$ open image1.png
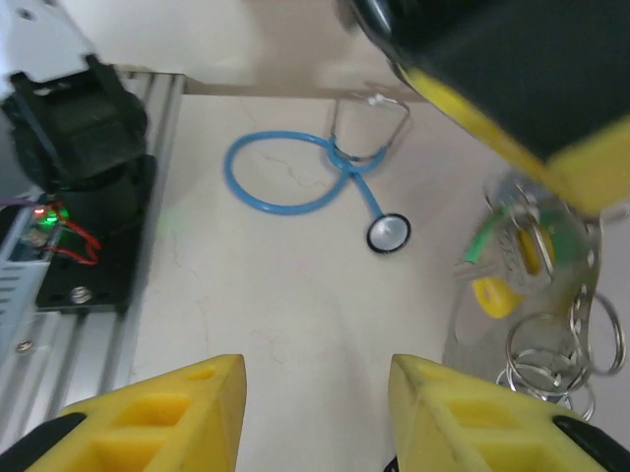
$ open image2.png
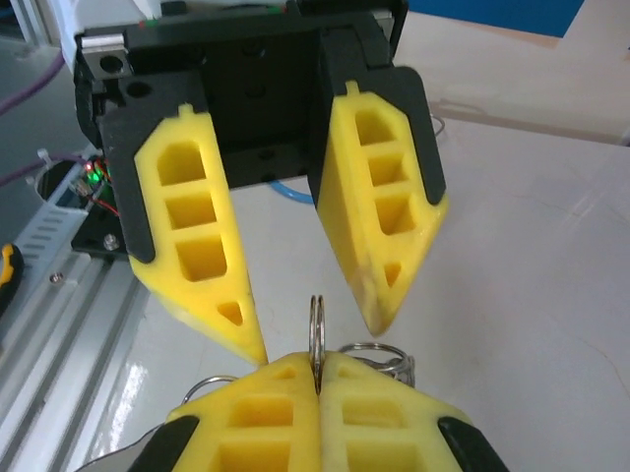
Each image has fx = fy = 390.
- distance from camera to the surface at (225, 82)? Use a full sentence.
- The surface at (225, 82) is at a depth of 113 millimetres.
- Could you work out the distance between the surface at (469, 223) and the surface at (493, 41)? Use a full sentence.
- Between the surface at (469, 223) and the surface at (493, 41), the distance is 331 millimetres.
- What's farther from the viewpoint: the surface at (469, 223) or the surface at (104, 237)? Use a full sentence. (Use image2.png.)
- Of the surface at (469, 223) and the surface at (104, 237), the one with the larger depth is the surface at (469, 223).
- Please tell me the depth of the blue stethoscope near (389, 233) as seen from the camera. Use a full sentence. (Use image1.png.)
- The depth of the blue stethoscope near (389, 233) is 386 millimetres.
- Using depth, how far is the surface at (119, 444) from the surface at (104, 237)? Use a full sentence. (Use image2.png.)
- The direct distance between the surface at (119, 444) and the surface at (104, 237) works out to 176 millimetres.
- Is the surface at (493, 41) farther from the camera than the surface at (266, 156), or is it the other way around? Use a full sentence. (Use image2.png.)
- Given the surface at (493, 41) and the surface at (266, 156), the farther one from the lens is the surface at (493, 41).
